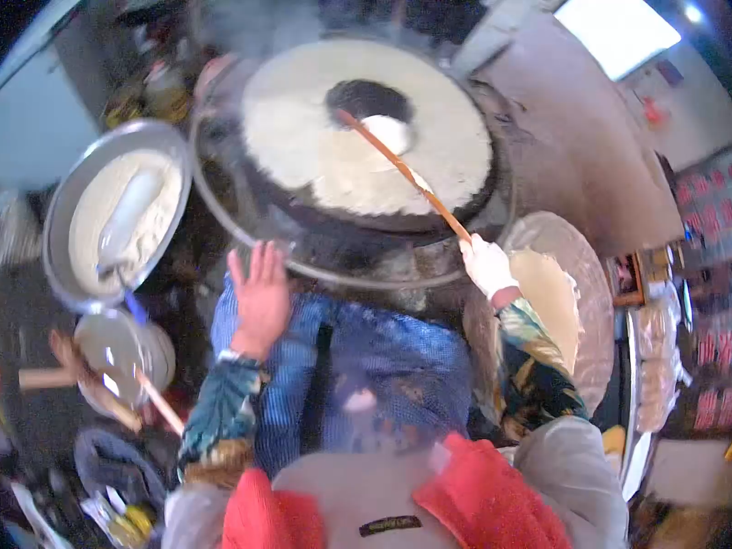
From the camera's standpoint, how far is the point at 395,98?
21.52 inches

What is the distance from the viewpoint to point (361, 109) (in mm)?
518

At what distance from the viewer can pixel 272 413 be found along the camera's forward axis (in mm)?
364

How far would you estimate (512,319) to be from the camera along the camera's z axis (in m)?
0.390

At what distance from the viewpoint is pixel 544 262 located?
869 mm

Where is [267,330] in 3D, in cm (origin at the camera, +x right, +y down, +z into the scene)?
(-13.4, 7.5, 36.2)

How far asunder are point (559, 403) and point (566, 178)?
94.6 centimetres

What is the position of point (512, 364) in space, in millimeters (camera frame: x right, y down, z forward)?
(218, 130, 363)

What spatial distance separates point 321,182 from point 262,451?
1.387 feet

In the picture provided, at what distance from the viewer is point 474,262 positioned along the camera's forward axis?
0.474 meters

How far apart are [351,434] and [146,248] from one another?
0.704 meters

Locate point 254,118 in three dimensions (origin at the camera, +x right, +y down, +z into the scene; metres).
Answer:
(-0.217, -0.309, 0.461)

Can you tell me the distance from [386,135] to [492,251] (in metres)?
0.301

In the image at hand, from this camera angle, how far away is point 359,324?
666mm

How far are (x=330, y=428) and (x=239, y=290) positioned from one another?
0.240 metres

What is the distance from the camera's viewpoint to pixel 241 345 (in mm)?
344

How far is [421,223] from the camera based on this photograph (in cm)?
50.9

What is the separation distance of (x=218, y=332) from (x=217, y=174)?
0.289 metres
